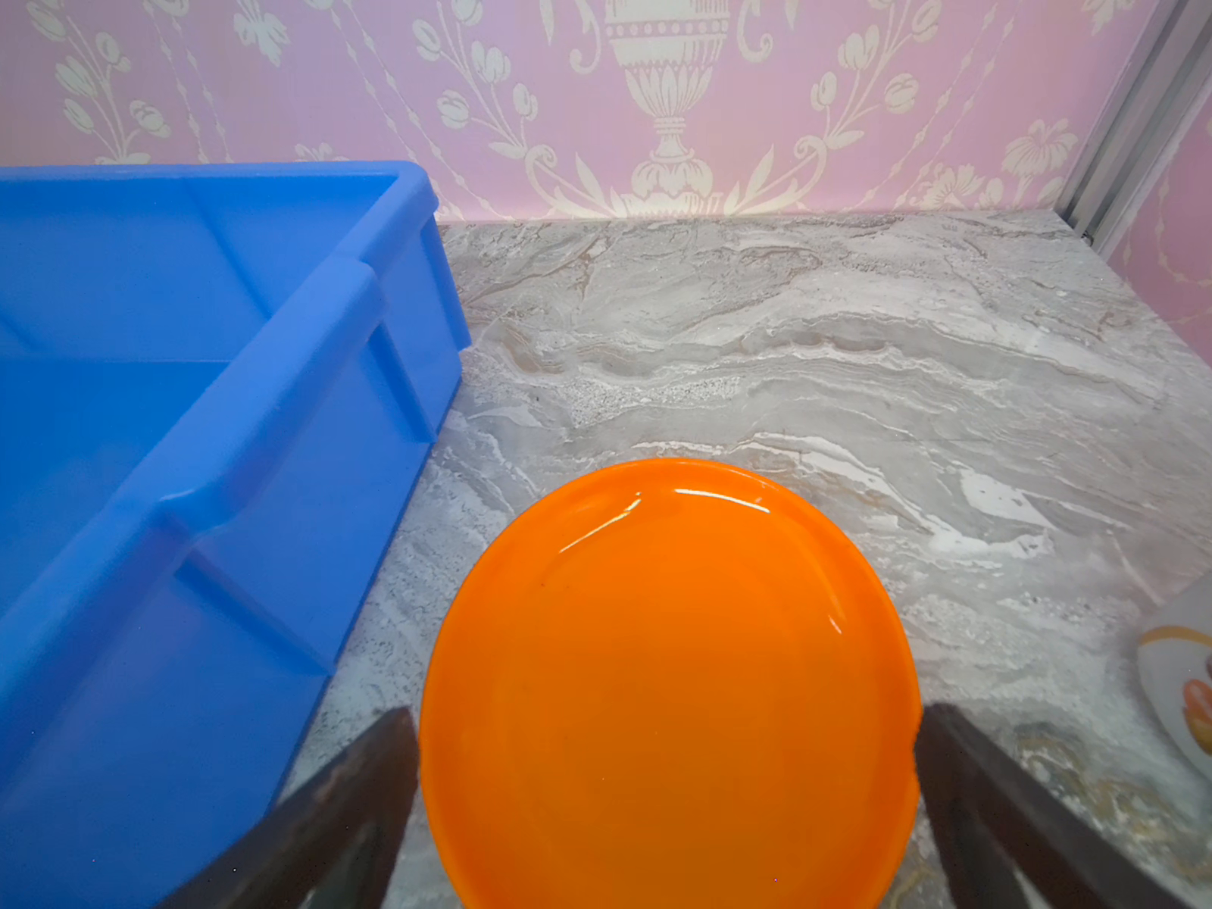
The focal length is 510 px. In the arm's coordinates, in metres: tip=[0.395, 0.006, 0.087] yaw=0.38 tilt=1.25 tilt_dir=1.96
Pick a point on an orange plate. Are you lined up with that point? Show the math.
Orange plate: at (668, 727)
Where the gripper would land if it went straight down: (669, 820)
Error right in the image ≈ 0.000 m
Error up in the image ≈ 0.022 m
Image right, in the arm's axes = (cos(yaw), sin(yaw)) = (cos(0.38), sin(0.38)) = (0.929, 0.371)
Image up, in the arm's axes = (-sin(yaw), cos(yaw)) = (-0.371, 0.929)
Move = error right × image right + error up × image up = 0.000 × (0.929, 0.371) + 0.022 × (-0.371, 0.929) = (-0.008, 0.020) m
Goal = tip + move = (0.395, 0.006) + (-0.008, 0.020) = (0.387, 0.026) m
Distance to move = √((-0.008)² + 0.020²) = 0.022 m
Lined up (within 0.02 m)? 0.022 ≥ 0.02, so no
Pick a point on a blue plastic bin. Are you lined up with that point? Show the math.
Blue plastic bin: at (203, 335)
Where the gripper would land if it went straight down: (669, 820)
Error right in the image ≈ -0.245 m
Error up in the image ≈ 0.202 m
Image right, in the arm's axes = (cos(yaw), sin(yaw)) = (cos(0.38), sin(0.38)) = (0.929, 0.371)
Image up, in the arm's axes = (-sin(yaw), cos(yaw)) = (-0.371, 0.929)
Move = error right × image right + error up × image up = -0.245 × (0.929, 0.371) + 0.202 × (-0.371, 0.929) = (-0.303, 0.097) m
Goal = tip + move = (0.395, 0.006) + (-0.303, 0.097) = (0.092, 0.103) m
Distance to move = √((-0.303)² + 0.097²) = 0.318 m
Lined up (within 0.02 m)? 0.318 ≥ 0.02, so no
